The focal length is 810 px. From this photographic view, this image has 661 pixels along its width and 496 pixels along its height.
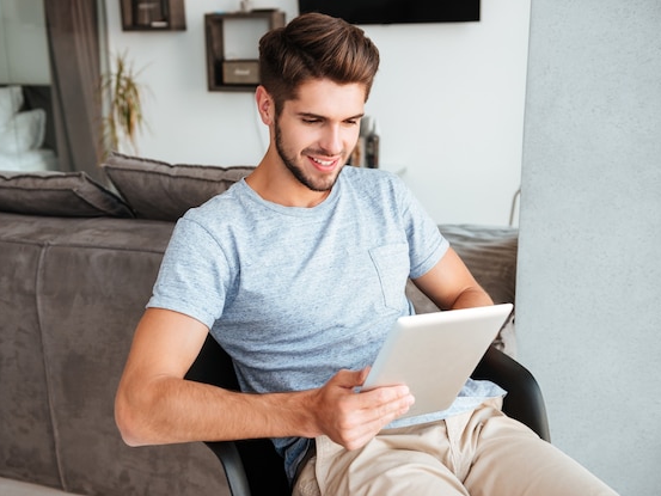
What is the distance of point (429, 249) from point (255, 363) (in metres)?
0.40

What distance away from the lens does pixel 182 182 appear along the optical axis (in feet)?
6.64

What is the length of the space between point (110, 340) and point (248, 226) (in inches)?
34.6

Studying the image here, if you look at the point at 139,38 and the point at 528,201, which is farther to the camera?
the point at 139,38

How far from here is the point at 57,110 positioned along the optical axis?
531 centimetres

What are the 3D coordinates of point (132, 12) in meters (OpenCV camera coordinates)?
(-1.37, -1.63, 5.55)

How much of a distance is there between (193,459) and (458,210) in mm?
3251

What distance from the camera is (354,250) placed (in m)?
1.41

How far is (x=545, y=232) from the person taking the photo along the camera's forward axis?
5.74 feet

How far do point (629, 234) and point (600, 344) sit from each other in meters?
0.26

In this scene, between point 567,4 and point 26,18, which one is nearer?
point 567,4

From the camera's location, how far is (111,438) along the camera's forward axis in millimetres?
2169

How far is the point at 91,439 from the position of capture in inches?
86.3

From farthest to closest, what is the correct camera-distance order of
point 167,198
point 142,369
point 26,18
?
point 26,18
point 167,198
point 142,369

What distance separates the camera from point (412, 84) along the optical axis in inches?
196

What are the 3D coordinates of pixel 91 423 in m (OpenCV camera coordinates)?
(-0.65, 0.48, 2.17)

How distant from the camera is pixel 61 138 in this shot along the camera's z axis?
5354 millimetres

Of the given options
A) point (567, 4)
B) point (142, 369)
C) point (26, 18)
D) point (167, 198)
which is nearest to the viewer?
point (142, 369)

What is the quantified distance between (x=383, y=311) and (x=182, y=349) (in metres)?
0.37

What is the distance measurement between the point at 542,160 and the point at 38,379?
145cm

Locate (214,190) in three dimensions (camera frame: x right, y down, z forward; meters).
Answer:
(-0.29, -0.14, 1.99)

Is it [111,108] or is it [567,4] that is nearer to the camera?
[567,4]

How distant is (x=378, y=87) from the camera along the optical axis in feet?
16.6
